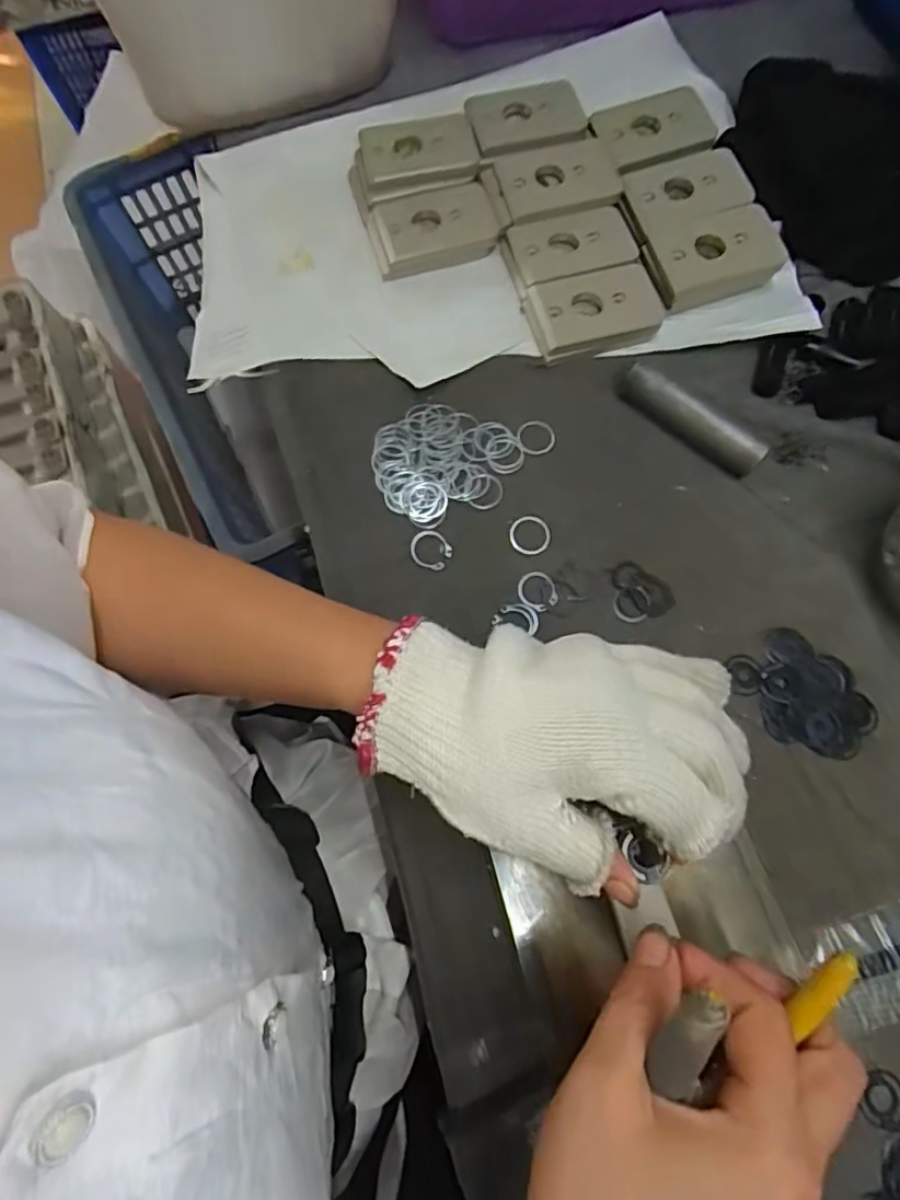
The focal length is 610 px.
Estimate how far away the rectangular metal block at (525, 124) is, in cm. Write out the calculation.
Opposite edges: (472, 129), (581, 106)
Real size: about 7.8 cm
Size in the image = sqrt((581 - 472)^2 + (129 - 106)^2) = 111 px
Distance from the camera = focal length * real size / size in the image = 610 * 7.8 / 111 = 42.9 cm
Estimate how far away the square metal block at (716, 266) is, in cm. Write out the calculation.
Opposite edges: (651, 277), (780, 234)
Real size: about 8.7 cm
Size in the image = sqrt((780 - 651)^2 + (277 - 234)^2) = 136 px
Distance from the camera = focal length * real size / size in the image = 610 * 8.7 / 136 = 39.0 cm
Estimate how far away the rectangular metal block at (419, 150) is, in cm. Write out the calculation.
Opposite edges: (361, 157), (476, 144)
Real size: about 8.1 cm
Size in the image = sqrt((476 - 361)^2 + (157 - 144)^2) = 116 px
Distance from the camera = focal length * real size / size in the image = 610 * 8.1 / 116 = 42.6 cm
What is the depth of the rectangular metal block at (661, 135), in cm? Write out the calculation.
Opposite edges: (603, 144), (708, 113)
Real size: about 7.5 cm
Size in the image = sqrt((708 - 603)^2 + (144 - 113)^2) = 109 px
Distance from the camera = focal length * real size / size in the image = 610 * 7.5 / 109 = 42.0 cm
